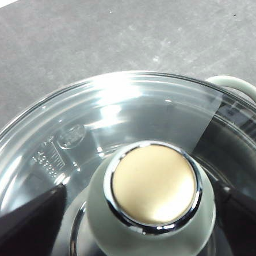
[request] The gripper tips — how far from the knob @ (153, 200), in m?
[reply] 0.013
